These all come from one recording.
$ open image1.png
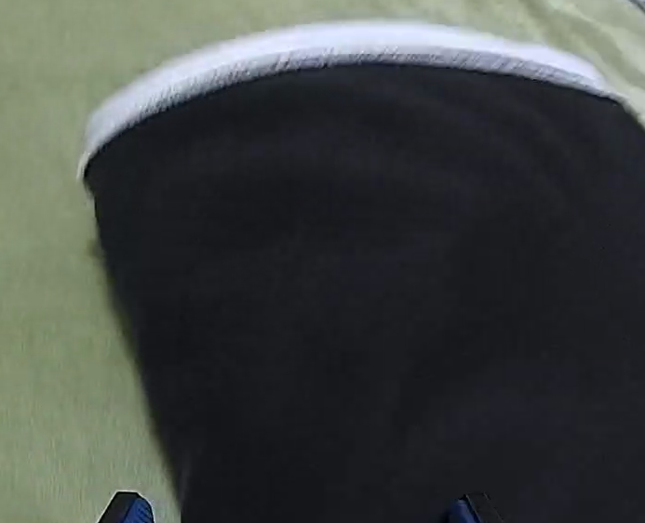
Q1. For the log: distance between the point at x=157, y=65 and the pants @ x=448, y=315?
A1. About 232mm.

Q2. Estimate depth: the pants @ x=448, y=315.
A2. Around 158mm.

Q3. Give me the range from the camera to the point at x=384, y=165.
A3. About 181mm.

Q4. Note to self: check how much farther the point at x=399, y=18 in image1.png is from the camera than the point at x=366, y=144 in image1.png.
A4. About 236mm further away.

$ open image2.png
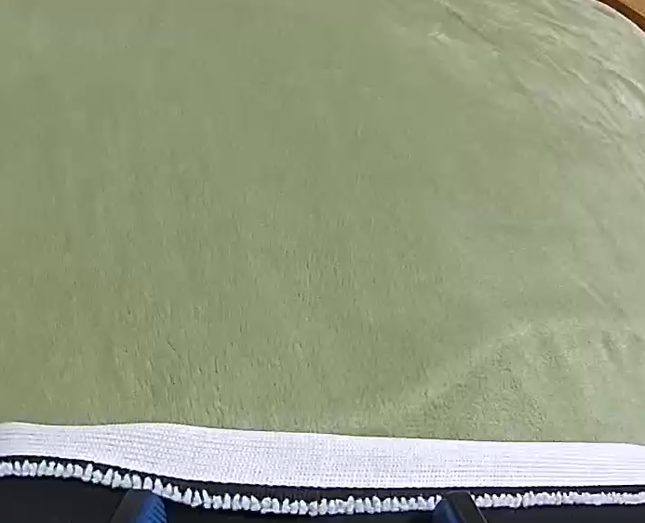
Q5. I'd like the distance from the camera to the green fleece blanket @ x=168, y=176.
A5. Depth: 242mm.

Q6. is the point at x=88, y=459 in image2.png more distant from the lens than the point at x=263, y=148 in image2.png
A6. No.

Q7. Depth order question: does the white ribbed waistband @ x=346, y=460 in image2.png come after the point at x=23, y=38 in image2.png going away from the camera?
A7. No.

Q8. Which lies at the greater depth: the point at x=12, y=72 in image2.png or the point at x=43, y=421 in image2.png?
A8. The point at x=12, y=72 in image2.png, by depth.

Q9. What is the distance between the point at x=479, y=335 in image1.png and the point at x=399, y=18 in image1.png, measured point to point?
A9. Looks like 339mm.

